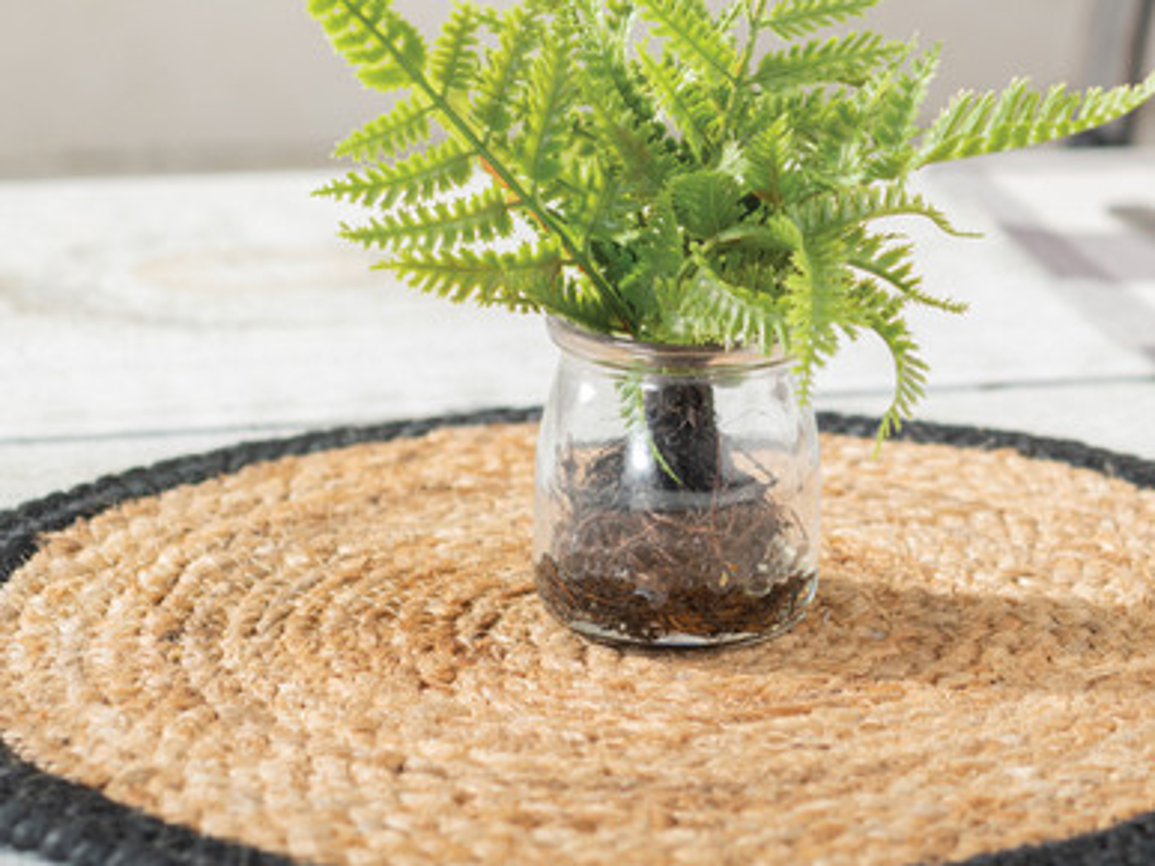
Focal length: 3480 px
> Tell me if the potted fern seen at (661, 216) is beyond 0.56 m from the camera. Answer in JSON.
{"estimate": true}
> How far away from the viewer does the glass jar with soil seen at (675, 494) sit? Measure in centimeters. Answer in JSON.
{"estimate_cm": 89.1}
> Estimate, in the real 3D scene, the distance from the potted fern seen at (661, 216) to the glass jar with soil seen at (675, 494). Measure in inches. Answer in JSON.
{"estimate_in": 2.9}
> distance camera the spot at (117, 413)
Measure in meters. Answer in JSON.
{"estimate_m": 1.082}
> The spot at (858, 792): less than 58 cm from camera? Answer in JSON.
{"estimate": false}
